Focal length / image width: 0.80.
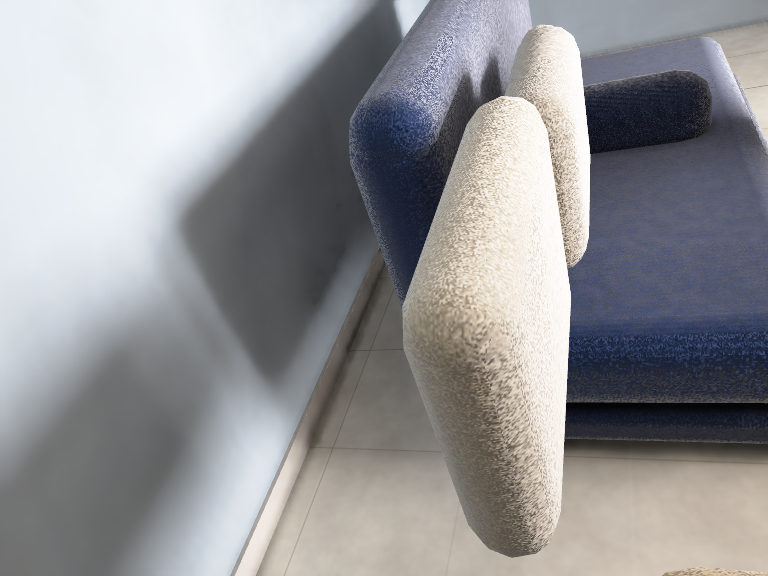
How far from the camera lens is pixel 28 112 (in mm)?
1169

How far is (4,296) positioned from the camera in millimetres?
1101

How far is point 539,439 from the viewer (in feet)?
2.55

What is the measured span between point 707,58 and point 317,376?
201.8 cm

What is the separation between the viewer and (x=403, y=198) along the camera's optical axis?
4.377ft

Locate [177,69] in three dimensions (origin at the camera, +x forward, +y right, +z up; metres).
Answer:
(1.572, -0.525, 0.556)

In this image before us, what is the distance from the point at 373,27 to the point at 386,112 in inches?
71.93

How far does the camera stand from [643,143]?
210.3 centimetres

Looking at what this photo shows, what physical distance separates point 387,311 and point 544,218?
159.6 centimetres

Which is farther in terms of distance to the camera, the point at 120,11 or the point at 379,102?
the point at 120,11

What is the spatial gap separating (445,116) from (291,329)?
36.56 inches

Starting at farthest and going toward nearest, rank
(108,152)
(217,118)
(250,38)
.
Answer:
(250,38)
(217,118)
(108,152)

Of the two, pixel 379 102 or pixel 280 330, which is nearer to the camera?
pixel 379 102

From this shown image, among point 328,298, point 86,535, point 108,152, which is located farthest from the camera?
point 328,298

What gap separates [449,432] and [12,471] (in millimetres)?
830

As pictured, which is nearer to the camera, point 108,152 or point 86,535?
point 86,535

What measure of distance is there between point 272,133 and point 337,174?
46.5cm

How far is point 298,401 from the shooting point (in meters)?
2.02

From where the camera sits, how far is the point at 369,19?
2825mm

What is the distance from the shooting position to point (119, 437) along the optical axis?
4.336 ft

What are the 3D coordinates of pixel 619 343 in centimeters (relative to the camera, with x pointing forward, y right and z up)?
(147.8, 56.3, -13.3)

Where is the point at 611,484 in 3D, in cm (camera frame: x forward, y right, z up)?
(162.8, 59.9, -51.7)

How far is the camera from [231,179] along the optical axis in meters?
1.76
